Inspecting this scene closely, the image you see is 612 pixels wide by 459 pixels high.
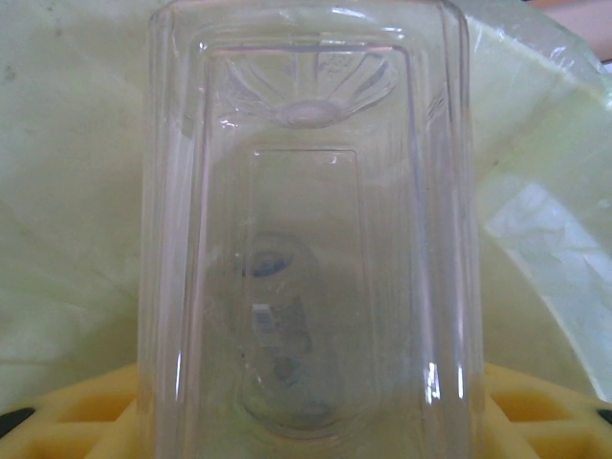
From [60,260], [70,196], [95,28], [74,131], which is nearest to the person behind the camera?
[95,28]

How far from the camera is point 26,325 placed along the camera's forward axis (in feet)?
0.589

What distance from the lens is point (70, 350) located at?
212 millimetres

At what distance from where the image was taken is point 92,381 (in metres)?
0.073

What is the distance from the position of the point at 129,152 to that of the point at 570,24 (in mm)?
525

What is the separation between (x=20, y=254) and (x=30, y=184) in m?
0.038

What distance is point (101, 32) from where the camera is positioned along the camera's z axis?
106 millimetres

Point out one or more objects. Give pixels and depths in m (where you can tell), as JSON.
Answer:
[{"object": "clear bottle", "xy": [306, 239]}, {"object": "bin", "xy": [76, 191], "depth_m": 0.152}]

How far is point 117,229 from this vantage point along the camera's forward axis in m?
0.182

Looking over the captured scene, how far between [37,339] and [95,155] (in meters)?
0.110

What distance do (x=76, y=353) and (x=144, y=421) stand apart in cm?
18.5

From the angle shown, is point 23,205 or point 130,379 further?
point 23,205

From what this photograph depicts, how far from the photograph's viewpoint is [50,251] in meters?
0.167

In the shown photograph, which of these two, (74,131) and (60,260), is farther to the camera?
(60,260)

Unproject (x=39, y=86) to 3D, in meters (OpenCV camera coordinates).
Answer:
(-0.080, -0.044, 0.113)

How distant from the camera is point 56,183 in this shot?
14.4 centimetres

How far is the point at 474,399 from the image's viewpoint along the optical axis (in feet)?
0.229

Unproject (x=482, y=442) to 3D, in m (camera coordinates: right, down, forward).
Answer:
(0.031, 0.037, 0.065)
